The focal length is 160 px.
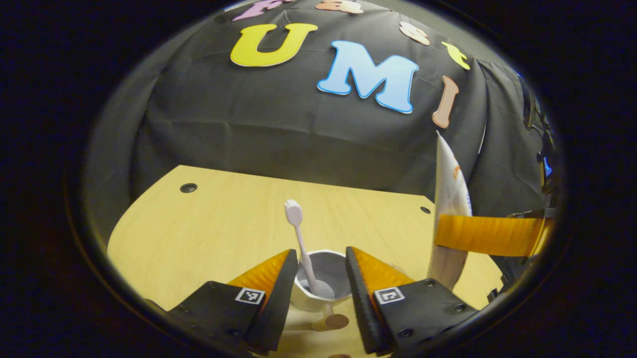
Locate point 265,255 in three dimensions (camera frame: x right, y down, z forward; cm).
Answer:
(-9.7, 15.3, 25.2)

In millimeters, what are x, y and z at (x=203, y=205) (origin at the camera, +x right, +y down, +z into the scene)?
(-292, 68, 321)

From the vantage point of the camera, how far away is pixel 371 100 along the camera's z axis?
0.52 m

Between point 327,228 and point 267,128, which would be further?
point 267,128

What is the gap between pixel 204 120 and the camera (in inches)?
17.59

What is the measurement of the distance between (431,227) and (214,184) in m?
0.75

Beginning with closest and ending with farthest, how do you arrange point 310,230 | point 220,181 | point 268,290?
point 268,290
point 310,230
point 220,181

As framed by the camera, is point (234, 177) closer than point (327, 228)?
No

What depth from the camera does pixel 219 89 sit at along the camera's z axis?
15.88 inches

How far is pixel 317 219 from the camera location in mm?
394

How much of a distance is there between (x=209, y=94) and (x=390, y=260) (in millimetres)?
819

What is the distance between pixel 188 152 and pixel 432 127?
1086 mm

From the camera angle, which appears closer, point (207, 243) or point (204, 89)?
point (207, 243)

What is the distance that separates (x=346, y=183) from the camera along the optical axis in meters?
0.66

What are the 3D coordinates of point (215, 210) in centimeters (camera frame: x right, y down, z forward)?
(-24.9, 7.9, 32.0)

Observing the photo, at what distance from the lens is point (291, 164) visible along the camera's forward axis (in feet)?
1.92

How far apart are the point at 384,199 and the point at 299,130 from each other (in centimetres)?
44.0

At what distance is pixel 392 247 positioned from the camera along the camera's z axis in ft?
1.09

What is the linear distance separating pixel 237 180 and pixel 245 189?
0.07 m

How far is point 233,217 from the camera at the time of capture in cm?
32.1

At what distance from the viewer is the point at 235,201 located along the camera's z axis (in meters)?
0.38

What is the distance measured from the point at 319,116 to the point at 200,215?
0.50 metres

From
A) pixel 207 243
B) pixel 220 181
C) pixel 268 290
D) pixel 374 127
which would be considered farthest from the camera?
pixel 374 127
